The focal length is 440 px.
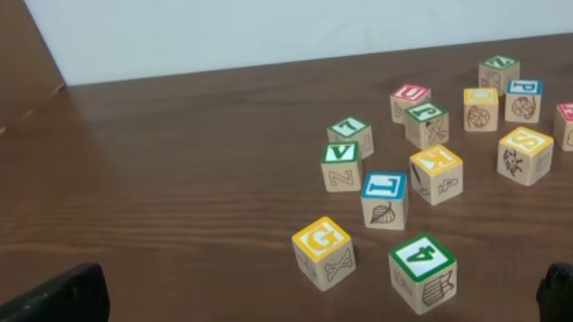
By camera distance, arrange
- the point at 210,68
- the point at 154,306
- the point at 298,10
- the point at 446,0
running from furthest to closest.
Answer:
the point at 210,68
the point at 298,10
the point at 446,0
the point at 154,306

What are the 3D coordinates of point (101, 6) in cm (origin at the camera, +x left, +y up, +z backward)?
(26.3, 22.3, -64.0)

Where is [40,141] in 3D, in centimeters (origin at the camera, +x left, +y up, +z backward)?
(31.0, 2.6, -58.2)

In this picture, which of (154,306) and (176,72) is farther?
(176,72)

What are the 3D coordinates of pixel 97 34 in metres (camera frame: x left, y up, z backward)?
(0.279, 0.189, -0.669)

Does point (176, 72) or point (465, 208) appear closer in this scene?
point (465, 208)

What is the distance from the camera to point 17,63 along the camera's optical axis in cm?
65.4

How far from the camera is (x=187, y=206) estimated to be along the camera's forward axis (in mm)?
405

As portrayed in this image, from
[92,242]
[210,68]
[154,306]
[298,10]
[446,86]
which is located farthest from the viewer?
[210,68]

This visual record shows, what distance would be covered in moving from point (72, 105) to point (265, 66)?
28.5 centimetres

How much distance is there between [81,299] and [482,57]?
531 millimetres

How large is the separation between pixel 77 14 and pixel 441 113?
1.800 ft

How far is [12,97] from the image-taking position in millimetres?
647

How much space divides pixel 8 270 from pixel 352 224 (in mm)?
285

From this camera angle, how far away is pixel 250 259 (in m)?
0.335

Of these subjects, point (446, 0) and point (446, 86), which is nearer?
point (446, 86)

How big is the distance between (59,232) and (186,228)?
12.4cm

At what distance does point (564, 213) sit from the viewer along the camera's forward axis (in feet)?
0.990

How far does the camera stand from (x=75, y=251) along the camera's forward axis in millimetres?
388

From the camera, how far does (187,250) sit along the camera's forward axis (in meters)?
0.359

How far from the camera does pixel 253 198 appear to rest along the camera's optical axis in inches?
15.49

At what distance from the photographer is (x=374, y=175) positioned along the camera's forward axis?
33.5cm

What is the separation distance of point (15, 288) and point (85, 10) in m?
0.432
